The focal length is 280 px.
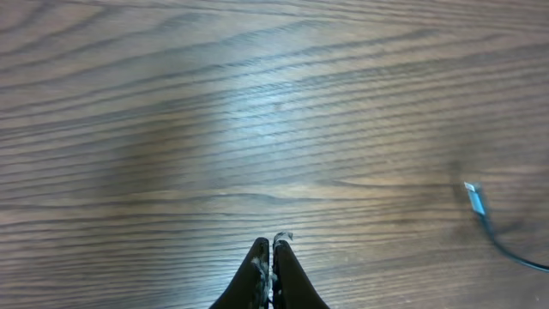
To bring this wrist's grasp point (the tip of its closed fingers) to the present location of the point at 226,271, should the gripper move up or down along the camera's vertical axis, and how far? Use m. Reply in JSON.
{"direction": "down", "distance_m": 0.054}

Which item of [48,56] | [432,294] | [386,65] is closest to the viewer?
[48,56]

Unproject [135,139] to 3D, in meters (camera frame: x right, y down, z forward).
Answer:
(-0.093, -0.010, 0.185)

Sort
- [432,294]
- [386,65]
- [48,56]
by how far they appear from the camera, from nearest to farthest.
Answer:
[48,56]
[386,65]
[432,294]

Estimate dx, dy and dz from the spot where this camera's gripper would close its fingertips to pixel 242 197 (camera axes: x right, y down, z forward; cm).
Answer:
(-2.3, -0.2, 11.0)

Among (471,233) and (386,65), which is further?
(471,233)

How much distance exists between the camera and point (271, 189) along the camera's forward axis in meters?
0.210

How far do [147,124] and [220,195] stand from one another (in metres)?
0.069

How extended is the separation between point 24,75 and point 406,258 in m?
0.311

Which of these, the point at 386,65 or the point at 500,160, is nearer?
the point at 386,65

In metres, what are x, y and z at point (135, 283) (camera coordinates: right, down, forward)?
(-0.098, 0.091, 0.195)

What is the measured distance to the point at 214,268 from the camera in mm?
206

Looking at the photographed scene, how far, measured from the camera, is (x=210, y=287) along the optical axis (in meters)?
0.207

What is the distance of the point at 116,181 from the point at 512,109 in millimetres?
336

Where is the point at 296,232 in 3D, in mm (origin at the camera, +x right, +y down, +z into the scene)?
(17, 60, 218)

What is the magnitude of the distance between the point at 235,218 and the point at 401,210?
0.462ft

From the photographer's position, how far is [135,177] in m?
0.187

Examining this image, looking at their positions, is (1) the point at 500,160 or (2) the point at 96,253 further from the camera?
(1) the point at 500,160

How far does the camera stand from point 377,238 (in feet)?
0.772

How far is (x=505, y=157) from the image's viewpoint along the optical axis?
0.844 feet

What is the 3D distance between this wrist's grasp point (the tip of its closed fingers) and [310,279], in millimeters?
149

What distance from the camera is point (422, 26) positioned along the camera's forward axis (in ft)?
0.731

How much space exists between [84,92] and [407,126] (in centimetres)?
23.7

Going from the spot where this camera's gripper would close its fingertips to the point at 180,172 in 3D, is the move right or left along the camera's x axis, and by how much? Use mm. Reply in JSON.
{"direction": "left", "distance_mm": 65}

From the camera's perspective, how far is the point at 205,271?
0.673ft

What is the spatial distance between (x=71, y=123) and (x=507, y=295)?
410 mm

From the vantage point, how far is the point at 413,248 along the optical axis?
0.245 m
